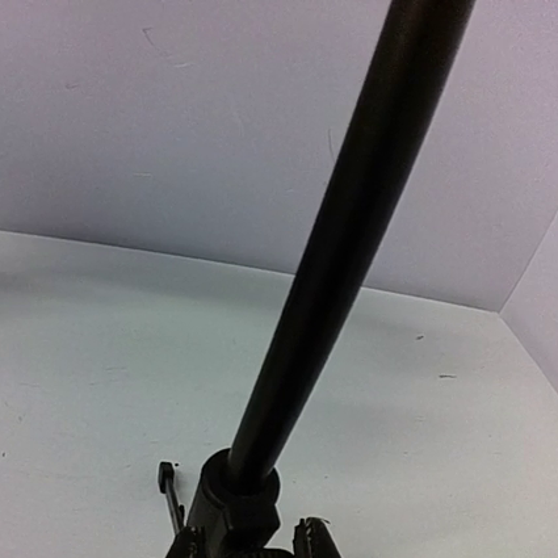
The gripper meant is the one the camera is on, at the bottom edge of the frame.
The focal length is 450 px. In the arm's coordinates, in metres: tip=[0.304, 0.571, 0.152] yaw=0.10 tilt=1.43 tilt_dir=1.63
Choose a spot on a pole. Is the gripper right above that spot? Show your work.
Pole: pixel (420, 38)
Going straight down, the gripper lands at: (249, 545)
Offset right in the picture ~ -0.005 m (measured in the arm's xy plane; from this camera angle, the point appears right of the landing spot)
Offset up in the picture ~ 0.011 m
Picture right, in the arm's axes = (cos(yaw), sin(yaw)) = (cos(0.10), sin(0.10)) = (0.995, 0.100)
Picture up, in the arm's axes = (-sin(yaw), cos(yaw)) = (-0.100, 0.995)
Move = offset right * picture right + offset up * picture up = -0.005 * (0.995, 0.100) + 0.011 * (-0.100, 0.995) = (-0.006, 0.010) m
New position = tip + move = (0.304, 0.571) + (-0.006, 0.010) = (0.298, 0.581) m
Length of the move = sqrt((-0.006)**2 + 0.010**2) = 0.012 m
Lined up (within 0.02 m)? 0.012 < 0.02, so yes
